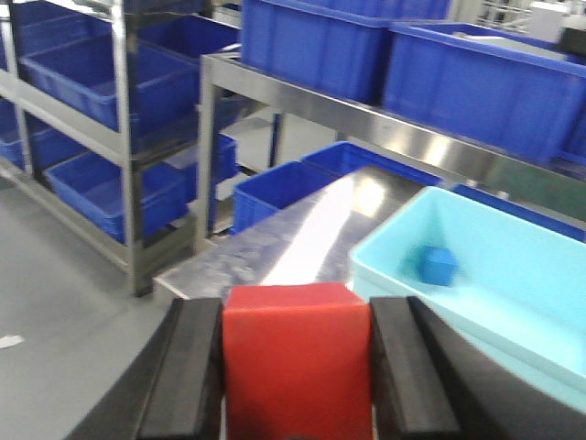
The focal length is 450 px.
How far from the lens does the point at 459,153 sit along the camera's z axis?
31.01 inches

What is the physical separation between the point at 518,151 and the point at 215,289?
594 millimetres

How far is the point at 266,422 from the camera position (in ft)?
0.340

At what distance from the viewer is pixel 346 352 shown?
10.2 centimetres

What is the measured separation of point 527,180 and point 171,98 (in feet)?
3.534

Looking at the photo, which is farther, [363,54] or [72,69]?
[72,69]

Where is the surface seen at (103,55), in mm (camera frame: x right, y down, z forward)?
(-692, -550, 1681)

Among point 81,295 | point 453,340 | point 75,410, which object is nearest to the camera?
point 453,340

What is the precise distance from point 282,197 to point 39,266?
0.920 meters

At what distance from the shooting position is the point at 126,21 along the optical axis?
1147 mm

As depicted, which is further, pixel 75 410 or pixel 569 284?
pixel 75 410

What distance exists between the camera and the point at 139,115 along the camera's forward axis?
50.42 inches

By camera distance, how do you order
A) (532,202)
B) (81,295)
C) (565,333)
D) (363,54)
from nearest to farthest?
(565,333) < (532,202) < (363,54) < (81,295)

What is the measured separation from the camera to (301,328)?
0.328ft

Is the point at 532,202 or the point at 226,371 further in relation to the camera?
the point at 532,202

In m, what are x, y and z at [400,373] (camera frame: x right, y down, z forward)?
(0.020, 0.031, 0.084)

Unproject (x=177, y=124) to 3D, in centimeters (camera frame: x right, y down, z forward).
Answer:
(-35.3, -24.8, 139.8)

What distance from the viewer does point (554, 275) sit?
54.2 centimetres

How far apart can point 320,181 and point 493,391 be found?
1.386 m

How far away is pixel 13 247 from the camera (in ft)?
5.589

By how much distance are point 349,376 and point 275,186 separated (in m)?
1.294

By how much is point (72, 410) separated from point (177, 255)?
2.260ft

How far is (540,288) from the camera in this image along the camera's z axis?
55.6cm
